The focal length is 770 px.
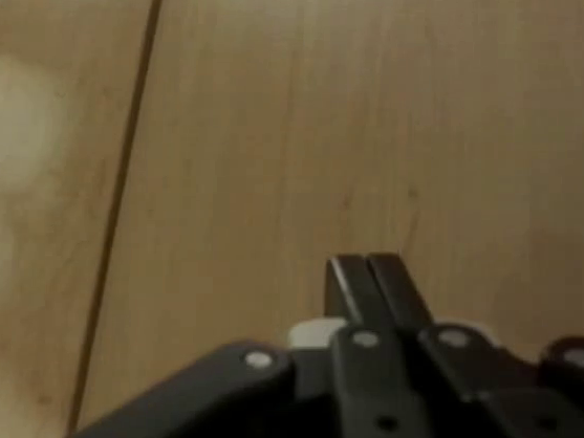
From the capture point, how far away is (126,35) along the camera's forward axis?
20.92 inches

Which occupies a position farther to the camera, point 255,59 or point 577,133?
point 255,59

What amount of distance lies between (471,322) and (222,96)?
0.211m

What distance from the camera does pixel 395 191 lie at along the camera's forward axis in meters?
0.461

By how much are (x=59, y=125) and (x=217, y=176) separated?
0.119m

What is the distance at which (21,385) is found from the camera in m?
0.433

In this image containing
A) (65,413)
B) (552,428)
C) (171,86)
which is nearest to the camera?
(552,428)

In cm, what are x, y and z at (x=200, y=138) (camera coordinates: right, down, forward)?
(-5.9, -5.1, 49.0)

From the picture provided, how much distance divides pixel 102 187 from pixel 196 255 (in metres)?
0.080

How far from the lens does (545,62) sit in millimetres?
485

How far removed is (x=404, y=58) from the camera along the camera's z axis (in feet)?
1.636

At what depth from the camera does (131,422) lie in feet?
0.339

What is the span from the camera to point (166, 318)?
441 millimetres

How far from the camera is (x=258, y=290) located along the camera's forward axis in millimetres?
443

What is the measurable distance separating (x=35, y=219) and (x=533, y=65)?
32.4 cm

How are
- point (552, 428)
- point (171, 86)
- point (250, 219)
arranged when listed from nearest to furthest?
point (552, 428) < point (250, 219) < point (171, 86)

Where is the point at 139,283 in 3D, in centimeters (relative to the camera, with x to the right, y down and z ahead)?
(-9.1, 3.8, 45.2)

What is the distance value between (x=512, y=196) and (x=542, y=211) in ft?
0.060

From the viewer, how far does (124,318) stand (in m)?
0.443

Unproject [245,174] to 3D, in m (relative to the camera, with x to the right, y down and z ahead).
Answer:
(-0.029, -0.027, 0.475)

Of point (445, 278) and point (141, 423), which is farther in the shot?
point (445, 278)

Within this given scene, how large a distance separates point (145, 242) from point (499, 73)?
24.1cm

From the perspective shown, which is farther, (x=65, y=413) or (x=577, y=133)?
(x=577, y=133)
